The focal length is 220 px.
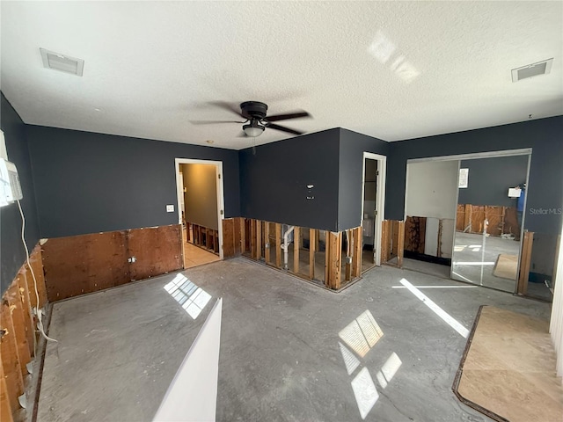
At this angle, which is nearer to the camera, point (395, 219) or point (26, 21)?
point (26, 21)

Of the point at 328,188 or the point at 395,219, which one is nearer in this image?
the point at 328,188

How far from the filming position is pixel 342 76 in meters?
1.77

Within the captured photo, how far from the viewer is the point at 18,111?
2.46 m

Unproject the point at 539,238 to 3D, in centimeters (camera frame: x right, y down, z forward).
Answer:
(370, 40, 312)

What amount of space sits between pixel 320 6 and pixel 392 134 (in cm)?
307

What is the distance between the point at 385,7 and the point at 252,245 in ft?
14.7

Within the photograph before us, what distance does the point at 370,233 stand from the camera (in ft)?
17.4

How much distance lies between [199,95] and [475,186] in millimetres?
4438

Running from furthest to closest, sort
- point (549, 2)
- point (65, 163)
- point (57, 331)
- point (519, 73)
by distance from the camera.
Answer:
point (65, 163), point (57, 331), point (519, 73), point (549, 2)

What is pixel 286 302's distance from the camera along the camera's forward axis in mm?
3043

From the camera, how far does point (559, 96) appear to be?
2.17 metres

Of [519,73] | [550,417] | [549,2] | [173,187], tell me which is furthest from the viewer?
[173,187]

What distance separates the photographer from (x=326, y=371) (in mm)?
1895

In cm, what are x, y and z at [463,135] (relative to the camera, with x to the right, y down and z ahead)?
(289, -119, 346)

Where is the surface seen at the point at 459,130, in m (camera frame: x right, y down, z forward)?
(2.81, -1.27, 3.44)

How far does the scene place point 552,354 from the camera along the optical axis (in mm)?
2035

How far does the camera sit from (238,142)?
4262mm

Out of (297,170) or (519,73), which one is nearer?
(519,73)

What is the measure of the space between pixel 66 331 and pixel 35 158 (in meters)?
2.37

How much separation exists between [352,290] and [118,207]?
4065 mm

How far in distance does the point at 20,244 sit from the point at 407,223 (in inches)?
241

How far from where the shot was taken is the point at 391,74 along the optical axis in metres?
1.74
